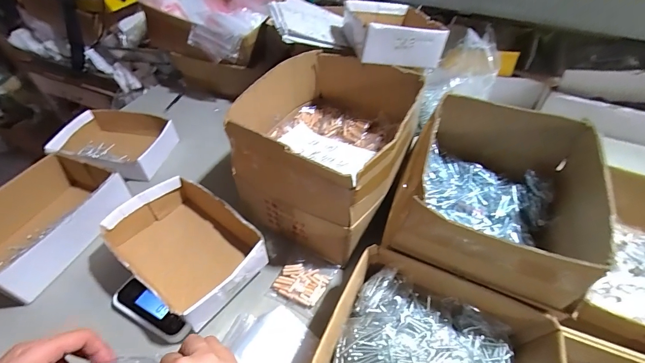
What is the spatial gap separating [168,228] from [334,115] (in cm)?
42.9

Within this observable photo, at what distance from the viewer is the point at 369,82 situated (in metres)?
0.68

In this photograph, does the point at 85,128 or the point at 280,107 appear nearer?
the point at 280,107

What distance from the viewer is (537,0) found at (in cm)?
73.4

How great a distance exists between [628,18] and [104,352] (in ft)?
3.80

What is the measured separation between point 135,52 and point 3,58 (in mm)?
1674

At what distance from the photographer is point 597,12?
73.1 centimetres

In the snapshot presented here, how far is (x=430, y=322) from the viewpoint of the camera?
0.45 meters

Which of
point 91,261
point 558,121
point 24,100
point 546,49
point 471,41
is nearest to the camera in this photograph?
point 558,121

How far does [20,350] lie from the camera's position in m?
0.31

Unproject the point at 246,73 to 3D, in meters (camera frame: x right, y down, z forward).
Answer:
(-0.209, -0.298, 0.879)

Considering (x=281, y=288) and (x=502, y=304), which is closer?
(x=502, y=304)

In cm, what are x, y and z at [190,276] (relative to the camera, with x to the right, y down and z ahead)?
(-22.0, 15.8, 53.3)

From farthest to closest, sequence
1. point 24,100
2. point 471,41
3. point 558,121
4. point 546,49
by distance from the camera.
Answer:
point 24,100 → point 546,49 → point 471,41 → point 558,121

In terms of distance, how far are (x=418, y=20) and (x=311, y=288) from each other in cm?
62.2

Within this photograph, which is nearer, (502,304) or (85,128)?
(502,304)

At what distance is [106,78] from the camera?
109.3 centimetres

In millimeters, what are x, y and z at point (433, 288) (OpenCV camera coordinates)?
(169, 164, 487)

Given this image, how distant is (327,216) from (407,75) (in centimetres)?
32.3

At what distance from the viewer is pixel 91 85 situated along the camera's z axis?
114.8cm

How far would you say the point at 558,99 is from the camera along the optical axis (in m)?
0.87

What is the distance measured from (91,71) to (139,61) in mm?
183

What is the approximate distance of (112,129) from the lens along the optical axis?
2.790 feet
